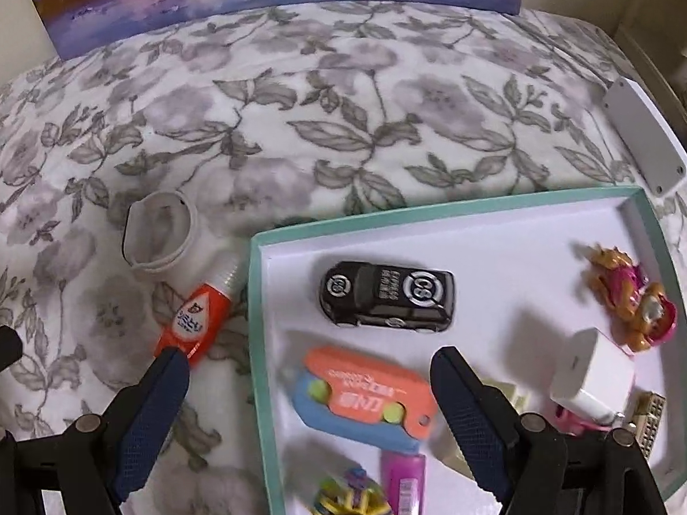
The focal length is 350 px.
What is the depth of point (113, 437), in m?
0.07
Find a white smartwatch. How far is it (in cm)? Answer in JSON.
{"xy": [159, 232], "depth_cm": 22.6}
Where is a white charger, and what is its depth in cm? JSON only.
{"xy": [592, 373], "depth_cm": 12.5}
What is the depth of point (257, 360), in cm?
16.6
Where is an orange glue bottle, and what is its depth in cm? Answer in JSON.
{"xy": [194, 322], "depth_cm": 18.2}
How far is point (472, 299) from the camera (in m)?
0.19
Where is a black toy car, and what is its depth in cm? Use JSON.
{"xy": [387, 301], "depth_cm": 16.6}
